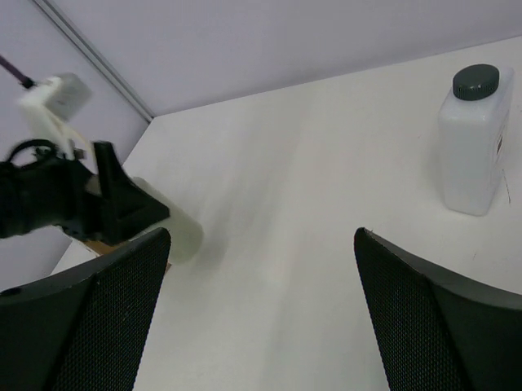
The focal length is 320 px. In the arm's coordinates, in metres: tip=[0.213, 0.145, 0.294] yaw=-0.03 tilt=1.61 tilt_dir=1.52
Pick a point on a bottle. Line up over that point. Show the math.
Bottle: pixel (474, 114)
Where the gripper would land: (388, 369)
Gap right in the image ≈ 0.146 m
Gap up in the image ≈ 0.153 m
Image right, in the arm's axes = (cos(yaw), sin(yaw)) = (cos(-0.03), sin(-0.03)) = (1.000, -0.030)
Image up, in the arm's axes = (-sin(yaw), cos(yaw)) = (0.030, 1.000)
Move = gap right × image right + gap up × image up = 0.146 × (1.000, -0.030) + 0.153 × (0.030, 1.000) = (0.151, 0.149) m
Target = tip + move = (0.213, 0.145) + (0.151, 0.149) = (0.364, 0.294) m
Length of the move = √(0.151² + 0.149²) = 0.212 m
Lined up already (within 0.02 m)? 0.212 ≥ 0.02, so no
